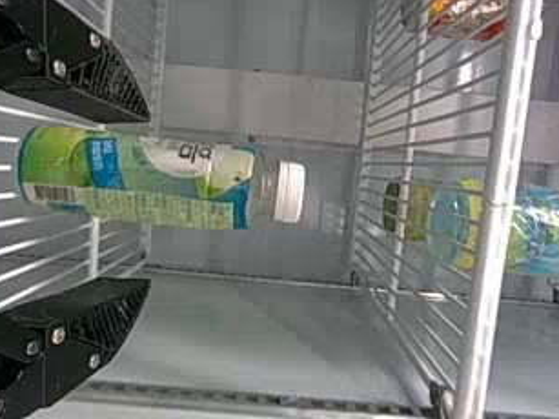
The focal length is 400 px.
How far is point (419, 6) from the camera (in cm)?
36.3
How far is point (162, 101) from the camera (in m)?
0.52
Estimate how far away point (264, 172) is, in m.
0.26
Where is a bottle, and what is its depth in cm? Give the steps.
Pixel: (128, 177)
Opposite edges: (16, 165), (302, 196)
Apparent size = sqrt((302 - 16)^2 + (196 - 165)^2) = 288 px
Physical size: about 18.0 cm
Distance from the camera = focal length * physical size / apparent size = 400 * 18.0 / 288 = 25.0 cm
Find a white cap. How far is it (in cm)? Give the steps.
Pixel: (290, 195)
Opposite edges: (286, 222), (294, 162)
Apparent size = sqrt((294 - 286)^2 + (222 - 162)^2) = 61 px
Physical size: about 4.0 cm
Distance from the camera = focal length * physical size / apparent size = 400 * 4.0 / 61 = 26.2 cm
